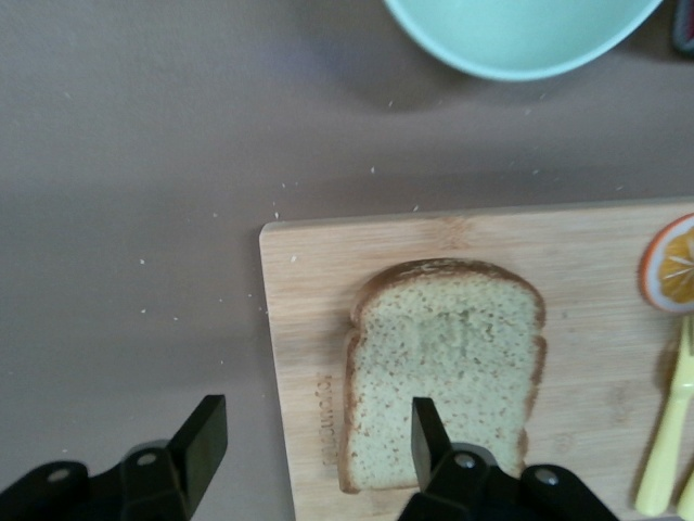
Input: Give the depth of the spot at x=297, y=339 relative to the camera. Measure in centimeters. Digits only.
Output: 22.8
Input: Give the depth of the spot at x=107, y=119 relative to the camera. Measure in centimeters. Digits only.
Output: 19.5
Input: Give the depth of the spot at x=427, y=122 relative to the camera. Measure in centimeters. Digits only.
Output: 20.7
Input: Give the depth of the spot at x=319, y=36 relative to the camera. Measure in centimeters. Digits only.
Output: 19.0
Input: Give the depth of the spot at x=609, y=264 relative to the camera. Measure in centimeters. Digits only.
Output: 22.7
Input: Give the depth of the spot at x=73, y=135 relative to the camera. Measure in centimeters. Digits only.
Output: 19.7
